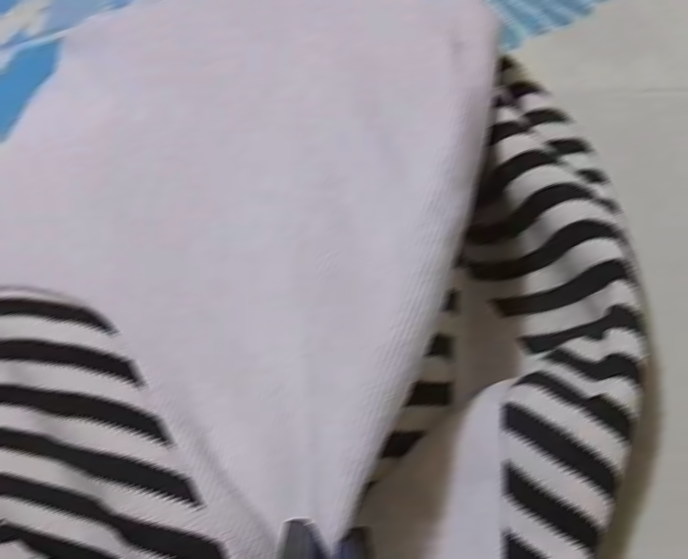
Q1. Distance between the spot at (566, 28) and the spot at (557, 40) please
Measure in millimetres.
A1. 13

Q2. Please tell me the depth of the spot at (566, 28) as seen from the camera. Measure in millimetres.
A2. 323

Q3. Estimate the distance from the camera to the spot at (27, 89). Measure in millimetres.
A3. 523

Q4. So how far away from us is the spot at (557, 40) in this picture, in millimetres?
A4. 318

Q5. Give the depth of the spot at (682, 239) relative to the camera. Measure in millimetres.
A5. 230

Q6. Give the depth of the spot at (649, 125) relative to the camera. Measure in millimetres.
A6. 265

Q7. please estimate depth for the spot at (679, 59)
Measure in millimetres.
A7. 285

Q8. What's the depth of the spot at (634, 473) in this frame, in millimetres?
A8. 191

